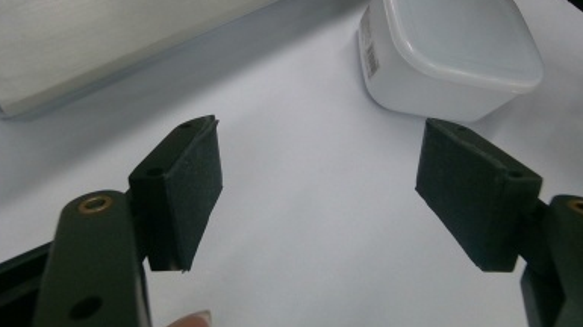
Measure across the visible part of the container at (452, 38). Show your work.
Actual size ≈ 13.8 cm
Opposite edges: (359, 29), (541, 60)
Apparent size = √((541 − 359)² + (60 − 29)²) = 185 px
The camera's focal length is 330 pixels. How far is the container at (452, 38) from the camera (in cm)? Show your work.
Depth = focal length × actual size ÷ apparent size = 330 × 13.8 ÷ 185 = 24.6 cm
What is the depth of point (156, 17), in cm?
22.9
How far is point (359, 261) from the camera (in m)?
0.204
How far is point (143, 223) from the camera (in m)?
0.074
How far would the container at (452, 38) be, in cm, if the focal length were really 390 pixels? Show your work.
Depth = focal length × actual size ÷ apparent size = 390 × 13.8 ÷ 185 = 29.1 cm
